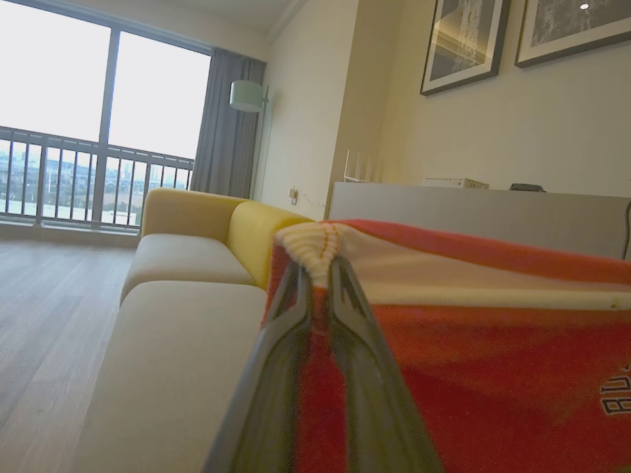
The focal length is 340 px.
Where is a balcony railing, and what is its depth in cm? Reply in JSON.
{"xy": [36, 175], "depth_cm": 314.8}
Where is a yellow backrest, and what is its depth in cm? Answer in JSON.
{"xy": [253, 238], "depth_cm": 199.1}
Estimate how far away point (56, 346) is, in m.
1.421
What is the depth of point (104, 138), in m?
3.341
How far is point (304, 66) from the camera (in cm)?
252.1
